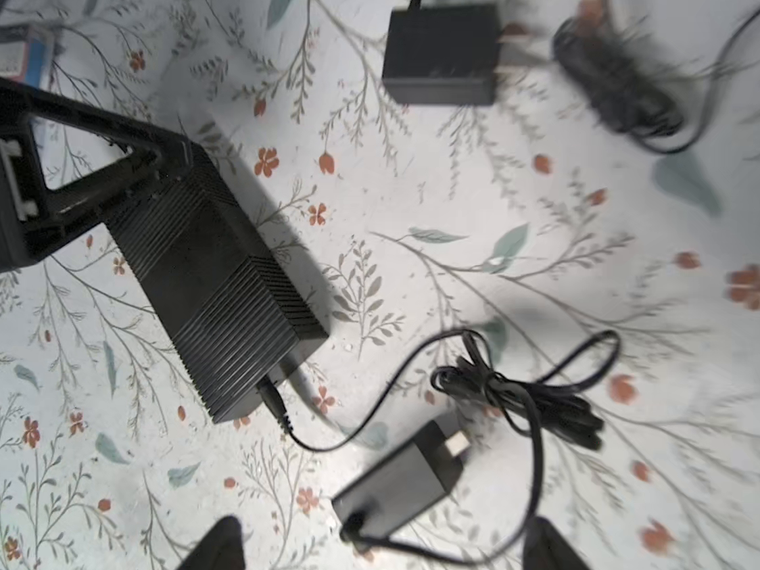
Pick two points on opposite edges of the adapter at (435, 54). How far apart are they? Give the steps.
True size ≈ 5.1 cm
Edge pixels: (385, 54), (498, 54)
Size in the image = 498 - 385 = 113 px
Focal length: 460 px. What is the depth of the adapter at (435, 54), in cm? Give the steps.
Depth = focal length · true size / size in the image = 460 · 5.1 / 113 = 20.8 cm
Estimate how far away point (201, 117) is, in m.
0.281
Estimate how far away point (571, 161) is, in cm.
20.2
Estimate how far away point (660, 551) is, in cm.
18.2
